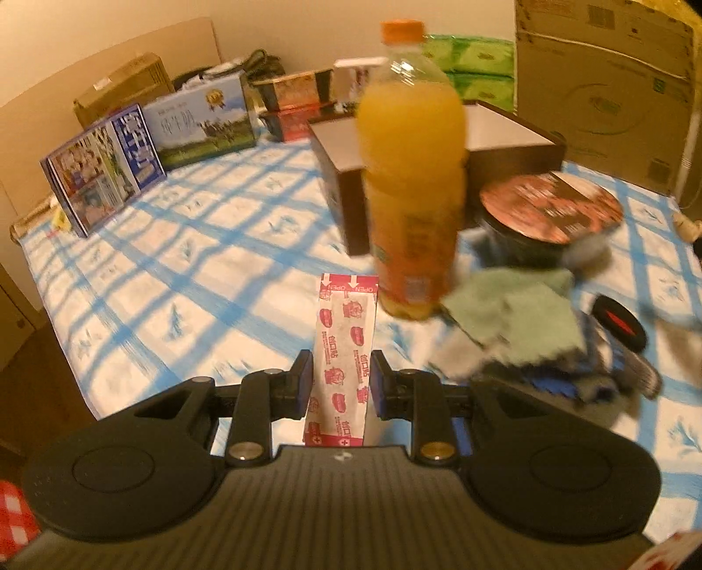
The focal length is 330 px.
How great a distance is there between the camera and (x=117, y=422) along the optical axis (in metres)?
0.06

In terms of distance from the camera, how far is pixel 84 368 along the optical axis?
32.4 centimetres

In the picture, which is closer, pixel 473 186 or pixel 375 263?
pixel 375 263

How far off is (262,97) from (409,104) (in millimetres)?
672

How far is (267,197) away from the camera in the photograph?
56.3 centimetres

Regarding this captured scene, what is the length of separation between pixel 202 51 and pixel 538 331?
1944 mm

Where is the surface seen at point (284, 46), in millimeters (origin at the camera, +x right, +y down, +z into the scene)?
(-274, -1108, 1269)

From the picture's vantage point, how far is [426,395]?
0.09m

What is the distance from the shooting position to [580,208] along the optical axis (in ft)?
0.98

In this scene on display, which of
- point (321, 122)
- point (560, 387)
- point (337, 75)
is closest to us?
point (560, 387)

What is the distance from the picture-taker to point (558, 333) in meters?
0.22

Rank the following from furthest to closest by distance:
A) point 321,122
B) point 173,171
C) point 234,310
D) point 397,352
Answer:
point 173,171, point 321,122, point 234,310, point 397,352

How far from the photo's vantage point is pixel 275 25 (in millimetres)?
1203

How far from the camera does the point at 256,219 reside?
514 mm

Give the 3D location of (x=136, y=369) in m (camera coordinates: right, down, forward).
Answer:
(-0.239, 0.107, 0.315)

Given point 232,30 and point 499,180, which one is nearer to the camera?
point 499,180

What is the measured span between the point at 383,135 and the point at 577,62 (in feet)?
1.86

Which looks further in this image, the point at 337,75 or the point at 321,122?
the point at 337,75

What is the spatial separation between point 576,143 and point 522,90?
16.2 cm

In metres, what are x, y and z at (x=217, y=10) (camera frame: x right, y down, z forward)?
(-0.681, -1.467, 1.244)

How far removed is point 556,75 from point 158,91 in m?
1.30

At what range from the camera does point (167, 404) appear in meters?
0.08

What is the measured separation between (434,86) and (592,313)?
276 mm
